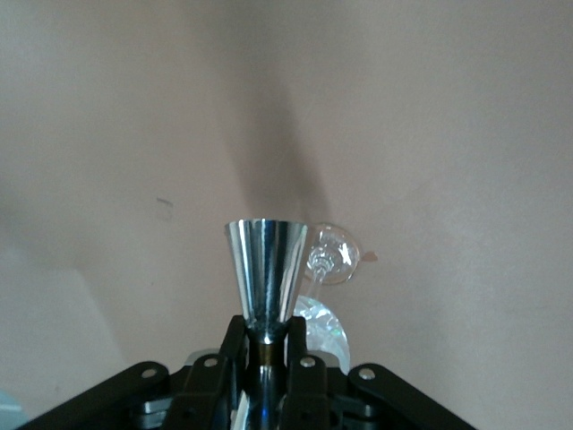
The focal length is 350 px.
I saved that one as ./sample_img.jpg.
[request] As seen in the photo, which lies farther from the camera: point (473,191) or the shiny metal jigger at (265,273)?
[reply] point (473,191)
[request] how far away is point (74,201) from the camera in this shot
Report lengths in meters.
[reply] 0.411 metres
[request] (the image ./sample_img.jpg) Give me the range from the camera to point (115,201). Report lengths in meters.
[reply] 0.395 metres
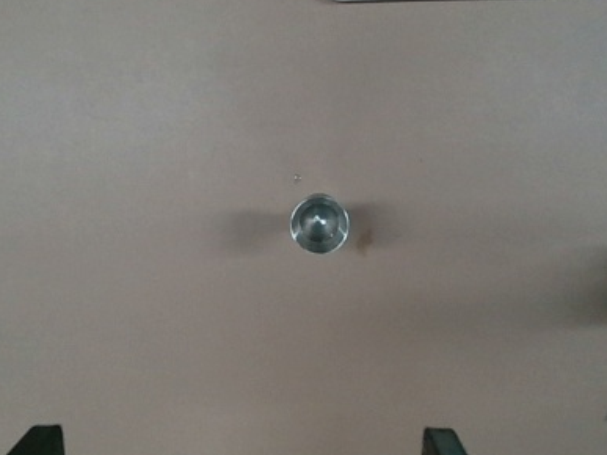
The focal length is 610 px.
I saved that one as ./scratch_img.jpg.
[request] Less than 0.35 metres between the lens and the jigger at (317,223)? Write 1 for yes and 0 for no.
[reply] 0
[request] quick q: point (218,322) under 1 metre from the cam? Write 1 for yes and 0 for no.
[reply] 1
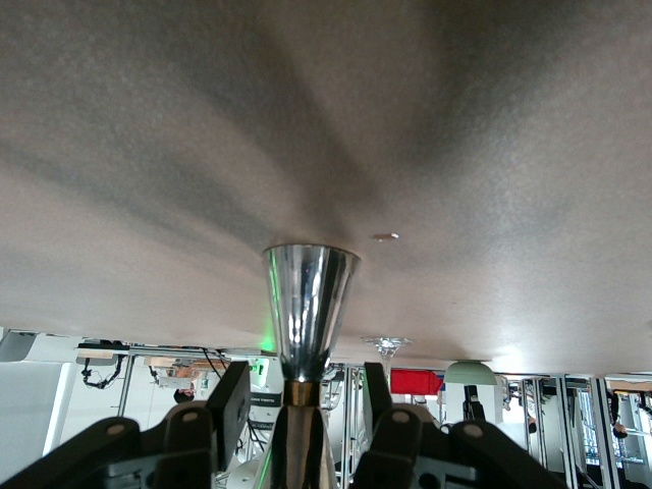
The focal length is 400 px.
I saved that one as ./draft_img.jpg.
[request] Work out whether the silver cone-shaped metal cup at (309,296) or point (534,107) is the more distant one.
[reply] the silver cone-shaped metal cup at (309,296)
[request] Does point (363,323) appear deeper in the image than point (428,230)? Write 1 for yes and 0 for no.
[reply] 1
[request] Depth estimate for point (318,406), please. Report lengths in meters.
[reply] 0.145 metres
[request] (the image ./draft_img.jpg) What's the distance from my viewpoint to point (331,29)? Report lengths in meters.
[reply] 0.054 metres
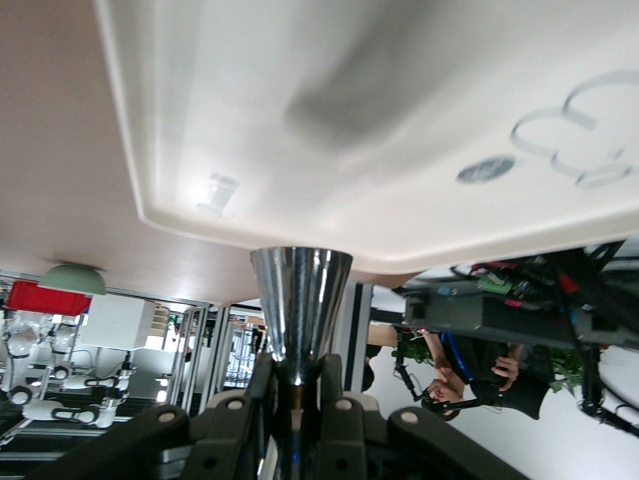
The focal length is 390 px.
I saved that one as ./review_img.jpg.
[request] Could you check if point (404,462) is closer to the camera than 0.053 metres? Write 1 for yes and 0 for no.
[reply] 0
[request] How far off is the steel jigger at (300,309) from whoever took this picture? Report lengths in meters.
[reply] 0.139 metres
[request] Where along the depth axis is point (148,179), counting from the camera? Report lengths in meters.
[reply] 0.219 metres
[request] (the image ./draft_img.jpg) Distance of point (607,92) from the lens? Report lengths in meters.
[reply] 0.063 metres
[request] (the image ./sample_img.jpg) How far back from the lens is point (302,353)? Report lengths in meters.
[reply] 0.126 metres
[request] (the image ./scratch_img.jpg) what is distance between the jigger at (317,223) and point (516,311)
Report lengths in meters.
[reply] 0.229 metres
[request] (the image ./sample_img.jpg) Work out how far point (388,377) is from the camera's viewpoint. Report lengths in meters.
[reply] 0.109 metres
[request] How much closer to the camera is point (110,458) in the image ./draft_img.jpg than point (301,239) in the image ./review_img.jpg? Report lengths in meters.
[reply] 0.228 metres
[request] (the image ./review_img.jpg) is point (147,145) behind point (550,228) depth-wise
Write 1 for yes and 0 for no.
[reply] 0
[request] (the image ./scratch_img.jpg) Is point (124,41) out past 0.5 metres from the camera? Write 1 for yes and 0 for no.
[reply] 1
